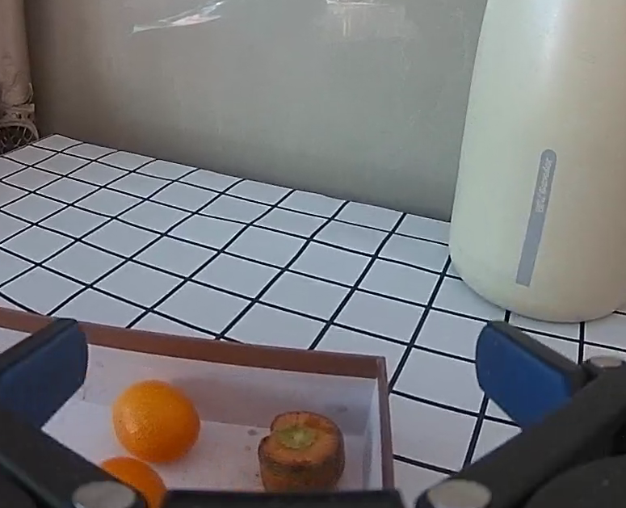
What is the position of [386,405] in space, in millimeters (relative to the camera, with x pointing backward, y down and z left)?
(-219, 57, -27)

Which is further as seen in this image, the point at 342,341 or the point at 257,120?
the point at 257,120

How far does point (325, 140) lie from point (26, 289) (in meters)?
0.28

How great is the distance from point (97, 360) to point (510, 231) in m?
0.22

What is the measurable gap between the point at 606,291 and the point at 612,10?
0.523ft

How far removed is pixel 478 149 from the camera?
33.3 centimetres

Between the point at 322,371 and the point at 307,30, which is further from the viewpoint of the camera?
the point at 307,30

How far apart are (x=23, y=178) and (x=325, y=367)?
375 mm

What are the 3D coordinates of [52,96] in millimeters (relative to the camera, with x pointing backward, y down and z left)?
(-618, -173, 293)

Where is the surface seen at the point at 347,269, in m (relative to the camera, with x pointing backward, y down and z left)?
(-0.389, 0.010, -0.022)

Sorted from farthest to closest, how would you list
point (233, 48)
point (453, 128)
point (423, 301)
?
point (233, 48), point (453, 128), point (423, 301)

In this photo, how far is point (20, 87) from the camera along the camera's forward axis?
593 mm

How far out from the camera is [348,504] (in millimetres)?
61

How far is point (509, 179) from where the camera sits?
1.036ft

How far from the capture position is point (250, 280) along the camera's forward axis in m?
0.37

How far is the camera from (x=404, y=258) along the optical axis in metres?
0.40

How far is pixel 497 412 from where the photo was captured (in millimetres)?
277

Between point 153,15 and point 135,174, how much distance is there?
15.7cm

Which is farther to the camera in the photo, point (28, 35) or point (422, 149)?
point (28, 35)

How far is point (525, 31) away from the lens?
28.7cm

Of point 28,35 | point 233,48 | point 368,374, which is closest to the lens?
point 368,374

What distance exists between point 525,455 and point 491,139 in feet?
0.91

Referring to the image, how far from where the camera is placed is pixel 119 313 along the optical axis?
333 millimetres
